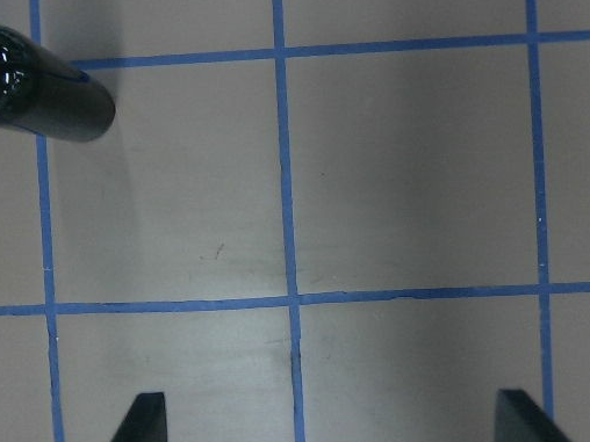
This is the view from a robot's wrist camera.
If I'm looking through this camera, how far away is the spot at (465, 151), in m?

0.518 m.

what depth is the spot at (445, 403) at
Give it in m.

0.530 m.

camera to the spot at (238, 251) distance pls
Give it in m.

0.528 m.

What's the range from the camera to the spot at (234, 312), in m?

0.531 m.

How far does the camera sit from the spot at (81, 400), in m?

0.539 m.

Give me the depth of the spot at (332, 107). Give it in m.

0.519 m.

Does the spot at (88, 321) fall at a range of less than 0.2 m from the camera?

No.

